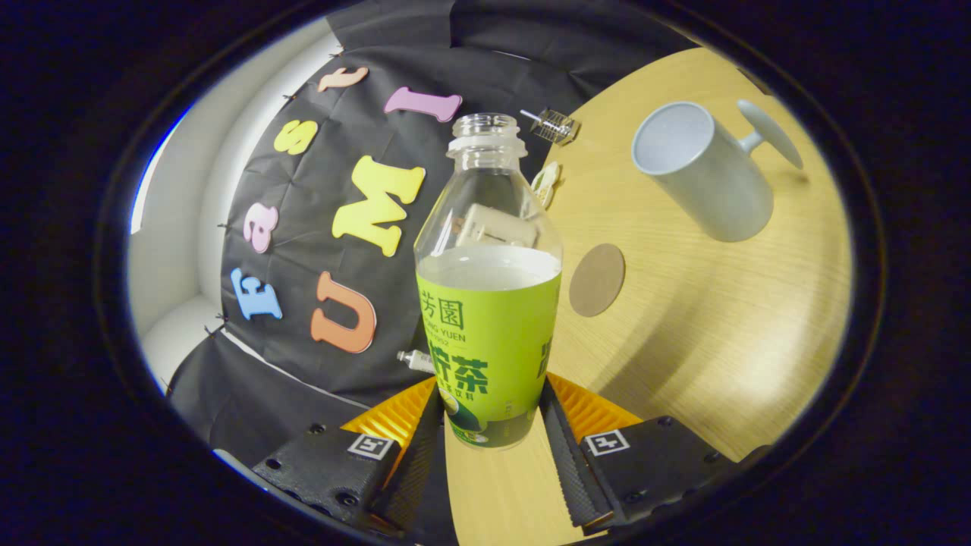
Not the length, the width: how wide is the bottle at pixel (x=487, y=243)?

around 0.052 m

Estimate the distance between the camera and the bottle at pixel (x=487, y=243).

around 0.079 m

